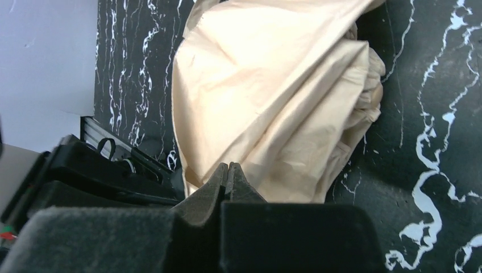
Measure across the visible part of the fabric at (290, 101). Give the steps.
Actual size ≈ 16.1 cm
Opposite edges: (172, 101), (379, 101)
Size in pixels = 379 - 172 = 207 px
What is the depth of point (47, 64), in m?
0.60
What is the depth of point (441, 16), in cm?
18.4
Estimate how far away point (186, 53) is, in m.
0.19
